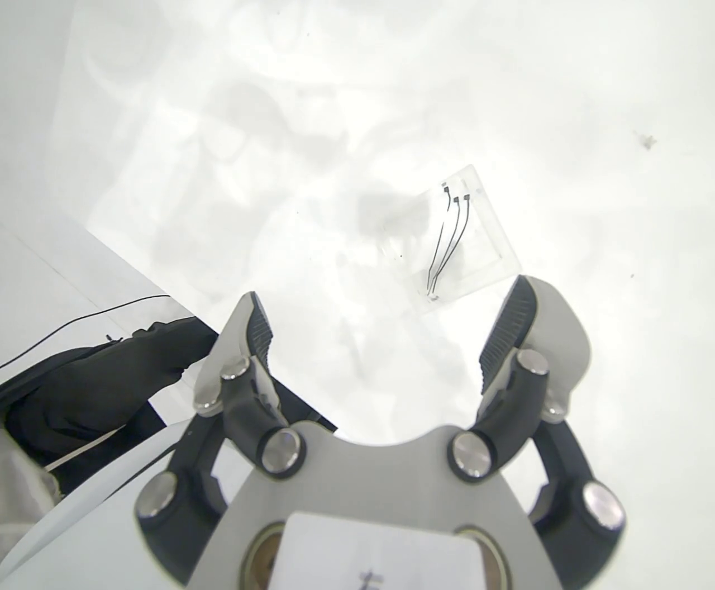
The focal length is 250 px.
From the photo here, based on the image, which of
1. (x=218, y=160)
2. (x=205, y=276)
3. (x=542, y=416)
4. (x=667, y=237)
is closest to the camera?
(x=542, y=416)

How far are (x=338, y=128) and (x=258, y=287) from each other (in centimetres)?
18.7

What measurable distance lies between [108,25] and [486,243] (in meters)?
0.44

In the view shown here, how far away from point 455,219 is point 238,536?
23.1cm

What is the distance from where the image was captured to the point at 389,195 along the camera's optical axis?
0.24m

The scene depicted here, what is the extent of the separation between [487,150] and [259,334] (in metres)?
0.23

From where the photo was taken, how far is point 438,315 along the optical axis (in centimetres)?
25.3

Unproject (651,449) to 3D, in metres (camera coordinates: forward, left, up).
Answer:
(0.244, -0.269, -0.171)

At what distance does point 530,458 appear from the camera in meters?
0.27

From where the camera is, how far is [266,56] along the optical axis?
0.755ft

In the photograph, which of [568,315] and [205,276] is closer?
[568,315]

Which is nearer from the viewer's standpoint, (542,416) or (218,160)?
(542,416)

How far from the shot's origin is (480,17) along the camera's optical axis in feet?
0.64

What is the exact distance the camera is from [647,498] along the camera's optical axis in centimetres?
25.5

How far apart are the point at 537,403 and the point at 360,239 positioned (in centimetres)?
20.5

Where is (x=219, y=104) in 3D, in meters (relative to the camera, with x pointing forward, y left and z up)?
(0.246, 0.158, 0.170)

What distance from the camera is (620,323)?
0.23 metres

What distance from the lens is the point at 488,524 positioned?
0.05m

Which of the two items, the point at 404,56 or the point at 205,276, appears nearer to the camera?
the point at 404,56

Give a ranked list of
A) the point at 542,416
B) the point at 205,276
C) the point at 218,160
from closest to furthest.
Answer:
the point at 542,416, the point at 218,160, the point at 205,276

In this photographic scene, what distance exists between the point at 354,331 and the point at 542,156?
0.781ft

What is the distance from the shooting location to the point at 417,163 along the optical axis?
22.6 centimetres

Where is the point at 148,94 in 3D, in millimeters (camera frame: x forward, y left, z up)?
(257, 238, 188)
